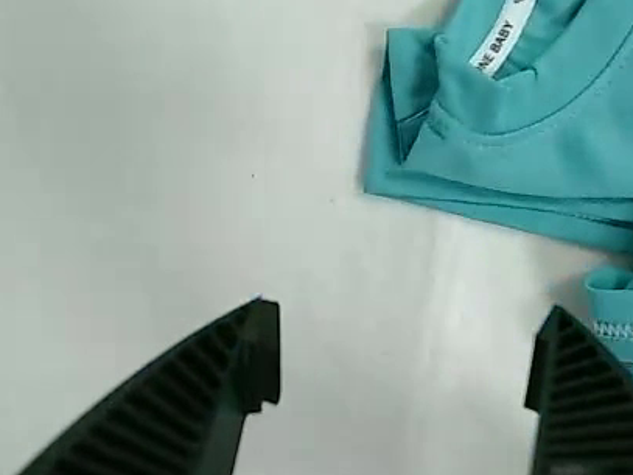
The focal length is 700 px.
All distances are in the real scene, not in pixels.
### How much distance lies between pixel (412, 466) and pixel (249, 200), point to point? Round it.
approximately 12 centimeters

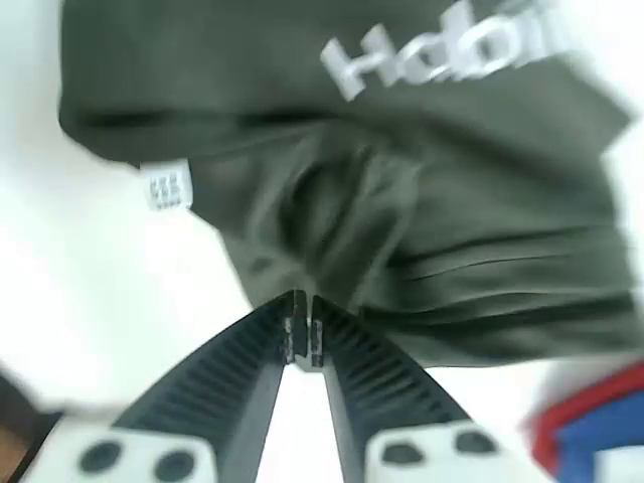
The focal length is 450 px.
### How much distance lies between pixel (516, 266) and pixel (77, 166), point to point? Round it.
approximately 18 centimeters

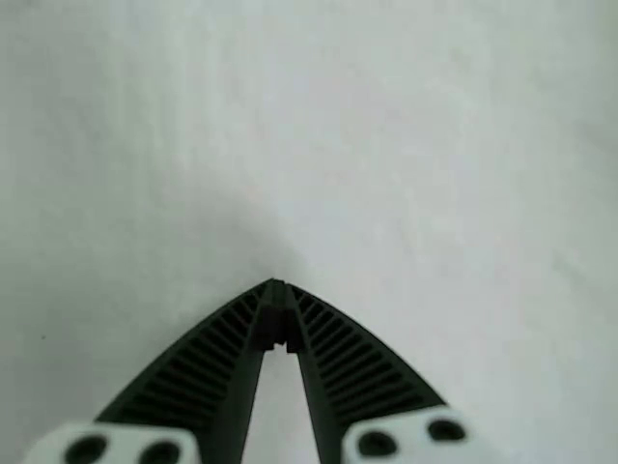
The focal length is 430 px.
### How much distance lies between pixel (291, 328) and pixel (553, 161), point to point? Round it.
approximately 8 centimeters

